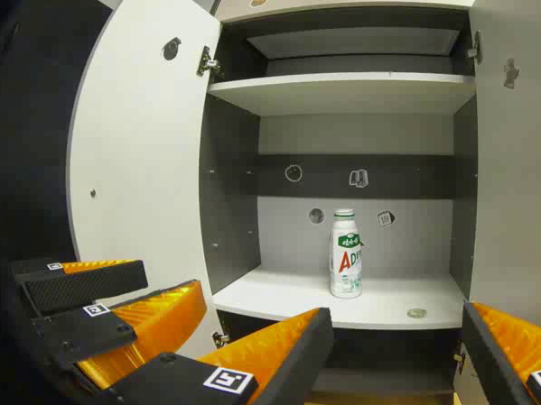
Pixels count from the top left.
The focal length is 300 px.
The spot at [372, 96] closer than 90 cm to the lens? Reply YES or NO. YES
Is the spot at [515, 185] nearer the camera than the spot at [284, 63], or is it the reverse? The spot at [515, 185]
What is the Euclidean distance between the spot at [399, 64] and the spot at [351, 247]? 51.1 cm
